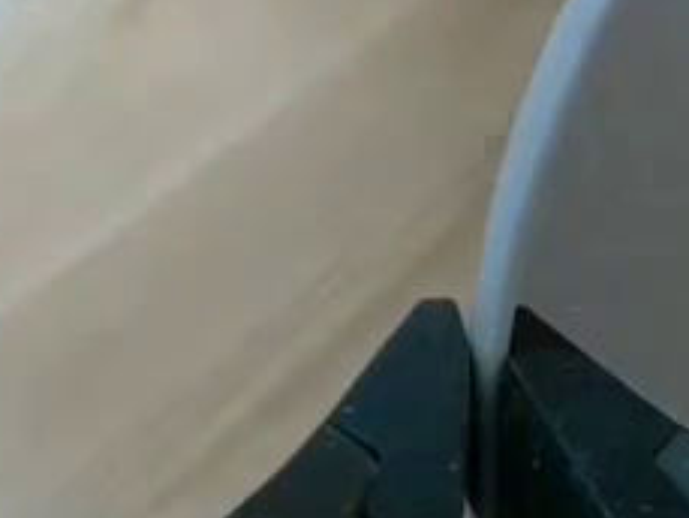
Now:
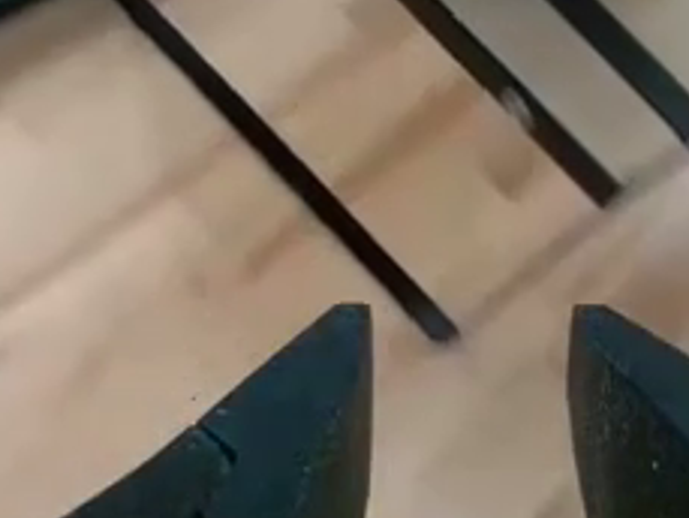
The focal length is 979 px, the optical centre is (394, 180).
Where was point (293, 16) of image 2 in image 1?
out of view
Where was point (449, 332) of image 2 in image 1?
out of view
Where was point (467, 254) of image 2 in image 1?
out of view
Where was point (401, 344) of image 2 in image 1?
out of view
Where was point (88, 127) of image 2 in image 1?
out of view
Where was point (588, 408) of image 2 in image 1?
on the gripper
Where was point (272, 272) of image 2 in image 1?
out of view
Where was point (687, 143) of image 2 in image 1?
out of view
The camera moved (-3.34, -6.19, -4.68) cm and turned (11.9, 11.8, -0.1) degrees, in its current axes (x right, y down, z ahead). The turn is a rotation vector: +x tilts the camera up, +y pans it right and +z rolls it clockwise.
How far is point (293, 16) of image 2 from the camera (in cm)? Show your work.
Match in image 1: out of view, so can't triangulate
Estimated depth ≈ 42.9 cm
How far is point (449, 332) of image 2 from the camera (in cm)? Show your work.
Match in image 1: out of view, so can't triangulate
Estimated depth ≈ 38.2 cm
